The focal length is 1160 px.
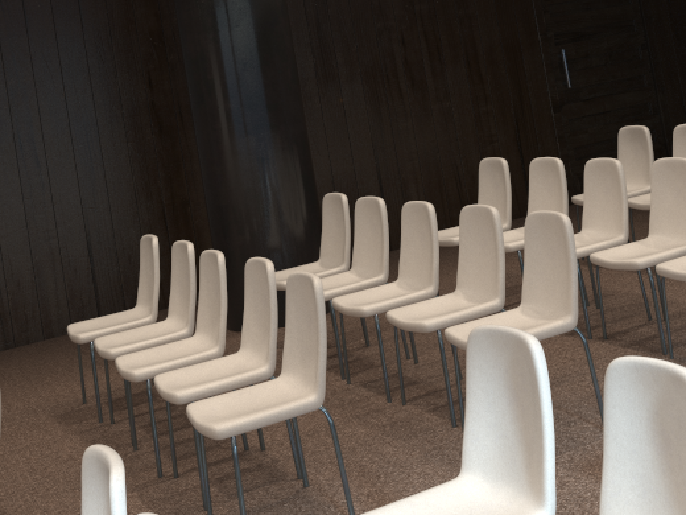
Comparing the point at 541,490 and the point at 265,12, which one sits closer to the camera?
the point at 541,490

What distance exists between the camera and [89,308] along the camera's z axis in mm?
9422

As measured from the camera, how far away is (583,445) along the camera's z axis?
4993 millimetres

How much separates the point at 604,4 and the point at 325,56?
123 inches

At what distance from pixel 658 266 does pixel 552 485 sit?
9.18 ft

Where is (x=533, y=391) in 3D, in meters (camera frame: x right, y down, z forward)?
(0.51, 0.35, 3.25)

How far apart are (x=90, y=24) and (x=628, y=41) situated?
211 inches

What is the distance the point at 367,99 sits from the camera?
10234 millimetres

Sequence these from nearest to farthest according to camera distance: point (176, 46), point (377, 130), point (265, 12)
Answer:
point (265, 12) < point (176, 46) < point (377, 130)

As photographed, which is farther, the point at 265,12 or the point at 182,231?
the point at 182,231

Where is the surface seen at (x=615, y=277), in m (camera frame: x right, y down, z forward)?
(1.81, 0.13, 7.83)

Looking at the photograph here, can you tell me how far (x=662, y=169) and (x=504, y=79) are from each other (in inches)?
181

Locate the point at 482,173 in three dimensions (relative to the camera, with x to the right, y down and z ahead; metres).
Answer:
(0.96, -0.56, 8.03)

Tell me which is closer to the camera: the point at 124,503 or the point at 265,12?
the point at 124,503

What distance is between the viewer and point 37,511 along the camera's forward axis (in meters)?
5.49

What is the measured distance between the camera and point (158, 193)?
9.55 meters

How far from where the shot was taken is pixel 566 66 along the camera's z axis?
11.0m

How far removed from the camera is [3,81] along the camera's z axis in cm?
897

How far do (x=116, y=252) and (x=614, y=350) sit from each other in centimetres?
460

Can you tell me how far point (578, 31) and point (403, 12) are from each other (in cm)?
197

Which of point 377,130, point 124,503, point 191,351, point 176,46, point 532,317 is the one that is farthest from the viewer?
point 377,130

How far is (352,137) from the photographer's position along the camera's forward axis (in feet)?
33.5

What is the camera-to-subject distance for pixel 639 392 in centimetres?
287
